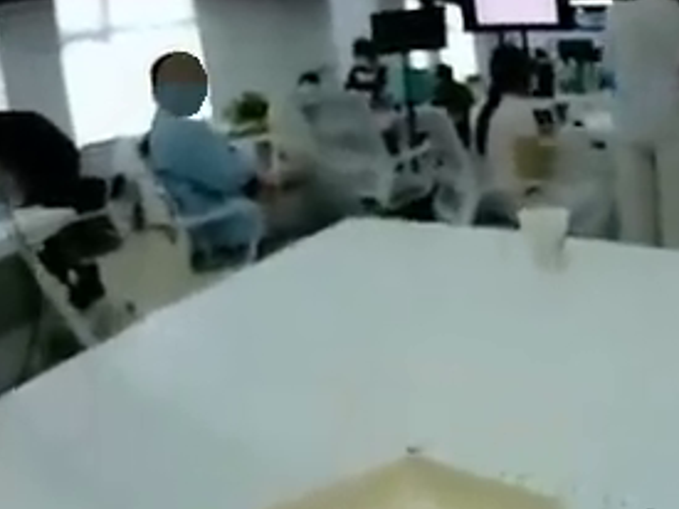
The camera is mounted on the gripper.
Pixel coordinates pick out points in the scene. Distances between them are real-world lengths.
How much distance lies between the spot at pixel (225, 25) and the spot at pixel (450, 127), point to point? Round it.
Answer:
4.3 m.
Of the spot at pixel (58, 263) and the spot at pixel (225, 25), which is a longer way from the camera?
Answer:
The spot at pixel (225, 25).
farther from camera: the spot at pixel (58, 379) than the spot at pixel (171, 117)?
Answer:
No.
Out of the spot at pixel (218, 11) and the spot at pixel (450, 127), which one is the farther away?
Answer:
The spot at pixel (218, 11).
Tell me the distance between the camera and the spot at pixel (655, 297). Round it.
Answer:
0.6 m.
